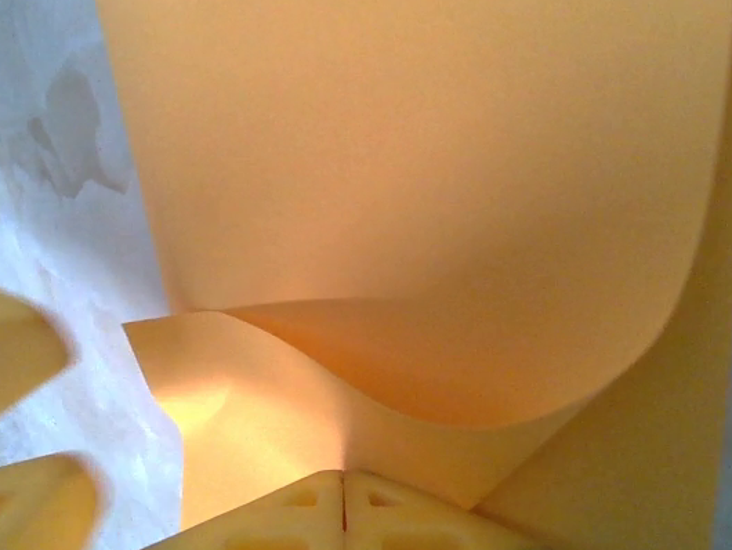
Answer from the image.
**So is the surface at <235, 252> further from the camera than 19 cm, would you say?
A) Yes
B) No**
B

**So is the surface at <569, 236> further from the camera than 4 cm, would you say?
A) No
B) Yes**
B

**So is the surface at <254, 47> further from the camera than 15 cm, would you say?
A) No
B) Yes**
A

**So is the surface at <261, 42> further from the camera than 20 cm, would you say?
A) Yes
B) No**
B

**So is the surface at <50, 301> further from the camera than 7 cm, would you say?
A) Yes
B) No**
A

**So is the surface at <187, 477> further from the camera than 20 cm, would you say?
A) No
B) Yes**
A

